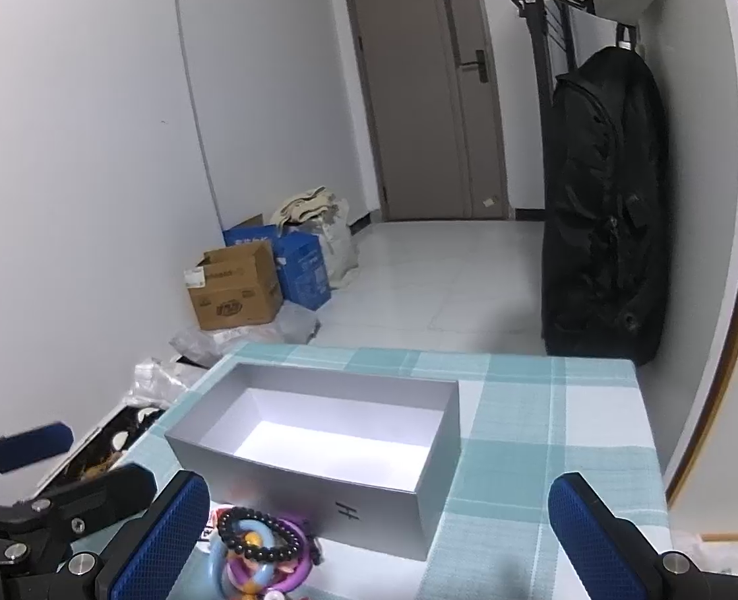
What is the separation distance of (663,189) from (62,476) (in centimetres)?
136.4

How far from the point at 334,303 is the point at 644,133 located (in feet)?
4.434

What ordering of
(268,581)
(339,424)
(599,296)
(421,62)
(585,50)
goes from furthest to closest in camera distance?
(421,62) > (585,50) > (599,296) > (339,424) > (268,581)

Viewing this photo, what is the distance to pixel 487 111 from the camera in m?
2.173

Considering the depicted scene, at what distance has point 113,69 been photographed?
0.916 metres

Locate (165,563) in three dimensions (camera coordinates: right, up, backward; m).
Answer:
(-0.046, -0.056, -0.068)

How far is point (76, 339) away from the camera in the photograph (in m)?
0.904

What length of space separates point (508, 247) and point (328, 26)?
171.4 cm

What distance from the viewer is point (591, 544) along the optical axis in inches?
2.67

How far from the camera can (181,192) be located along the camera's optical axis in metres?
1.257

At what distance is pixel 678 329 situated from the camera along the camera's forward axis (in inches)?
14.77

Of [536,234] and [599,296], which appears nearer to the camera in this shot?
[599,296]

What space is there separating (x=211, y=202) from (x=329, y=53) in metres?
1.377

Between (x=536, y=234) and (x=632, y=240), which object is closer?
(x=632, y=240)

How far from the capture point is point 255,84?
5.131 feet

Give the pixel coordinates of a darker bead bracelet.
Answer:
[258, 536]

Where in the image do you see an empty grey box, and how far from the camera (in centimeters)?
[371,507], 18.6 centimeters

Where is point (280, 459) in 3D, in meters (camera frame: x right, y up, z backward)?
(-0.070, -0.122, -0.293)

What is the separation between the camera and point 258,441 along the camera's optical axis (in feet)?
1.039
